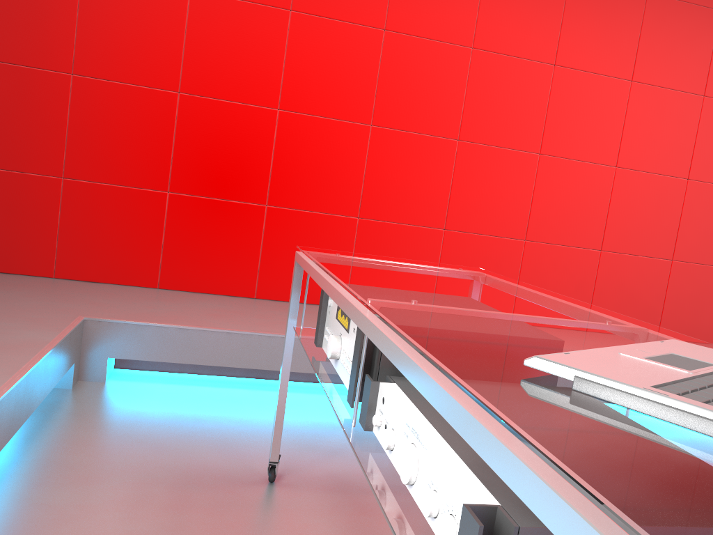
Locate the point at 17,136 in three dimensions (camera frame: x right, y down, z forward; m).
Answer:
(-1.63, -0.63, 2.96)

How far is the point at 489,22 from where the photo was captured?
11.1ft

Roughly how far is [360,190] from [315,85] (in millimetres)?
595

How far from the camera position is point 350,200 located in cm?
334

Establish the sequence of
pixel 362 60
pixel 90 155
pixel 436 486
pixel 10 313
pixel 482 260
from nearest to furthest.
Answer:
1. pixel 436 486
2. pixel 10 313
3. pixel 90 155
4. pixel 362 60
5. pixel 482 260

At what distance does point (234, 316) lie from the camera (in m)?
2.78

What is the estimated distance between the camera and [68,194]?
3.04 m

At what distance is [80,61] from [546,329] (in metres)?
2.86

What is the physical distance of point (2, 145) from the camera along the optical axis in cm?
295

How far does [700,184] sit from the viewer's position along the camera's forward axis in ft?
12.4

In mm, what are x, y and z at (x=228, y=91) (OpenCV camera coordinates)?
(-652, -893, 3135)

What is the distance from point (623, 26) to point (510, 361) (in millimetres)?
3533

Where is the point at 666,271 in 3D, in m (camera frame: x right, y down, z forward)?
(1.91, 0.02, 3.81)

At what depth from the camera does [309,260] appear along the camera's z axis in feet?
4.91

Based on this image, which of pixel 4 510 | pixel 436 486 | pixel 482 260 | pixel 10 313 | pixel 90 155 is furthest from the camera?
pixel 482 260

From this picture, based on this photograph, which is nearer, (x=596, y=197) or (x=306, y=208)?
(x=306, y=208)

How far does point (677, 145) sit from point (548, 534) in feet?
12.3

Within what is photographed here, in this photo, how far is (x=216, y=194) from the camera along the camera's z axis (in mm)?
3190

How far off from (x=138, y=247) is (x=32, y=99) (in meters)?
0.85

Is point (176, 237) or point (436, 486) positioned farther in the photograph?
point (176, 237)

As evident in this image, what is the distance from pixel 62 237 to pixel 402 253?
1.76 metres

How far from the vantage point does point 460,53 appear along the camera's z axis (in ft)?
11.0

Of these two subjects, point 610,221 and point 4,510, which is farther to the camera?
point 610,221
